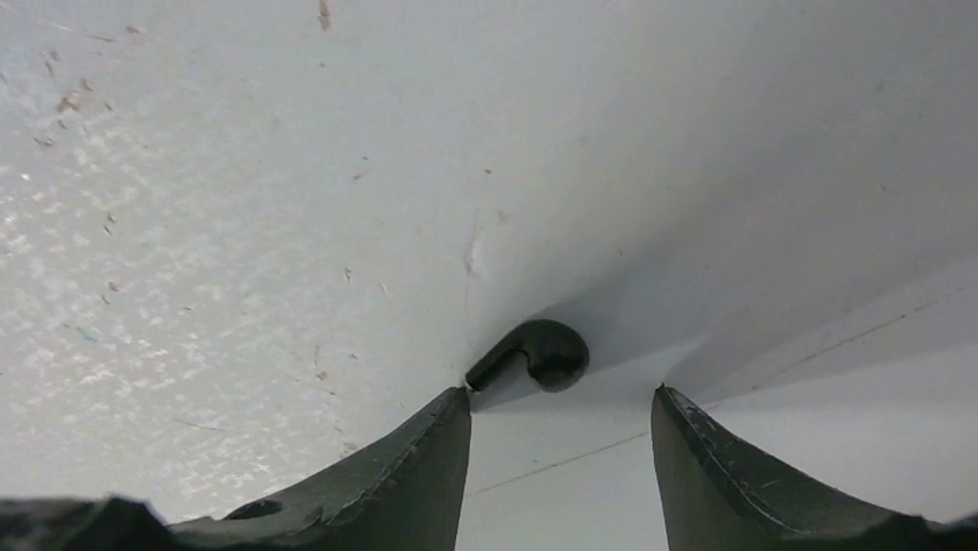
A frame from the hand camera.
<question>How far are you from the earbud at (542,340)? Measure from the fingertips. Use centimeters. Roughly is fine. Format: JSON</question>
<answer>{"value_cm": 2}</answer>
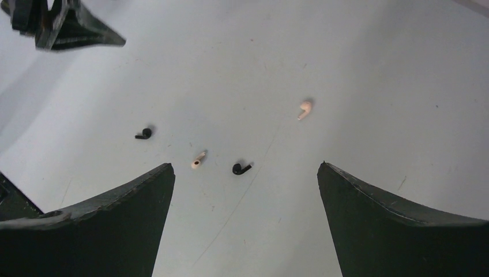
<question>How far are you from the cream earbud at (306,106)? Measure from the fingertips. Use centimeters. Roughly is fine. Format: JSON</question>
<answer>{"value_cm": 28}</answer>
